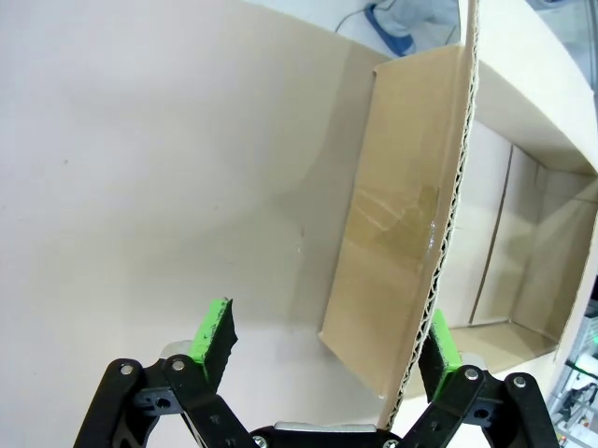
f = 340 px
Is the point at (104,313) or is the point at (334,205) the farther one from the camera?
That's the point at (334,205).
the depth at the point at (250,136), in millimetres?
Approximately 247 millimetres.
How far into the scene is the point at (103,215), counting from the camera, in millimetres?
The depth is 209 millimetres.
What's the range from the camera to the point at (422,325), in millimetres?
119 millimetres, roughly.
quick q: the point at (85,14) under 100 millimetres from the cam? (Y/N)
N
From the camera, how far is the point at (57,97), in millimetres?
180 millimetres.
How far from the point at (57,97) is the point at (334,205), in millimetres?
Roughly 239 millimetres in a straight line.
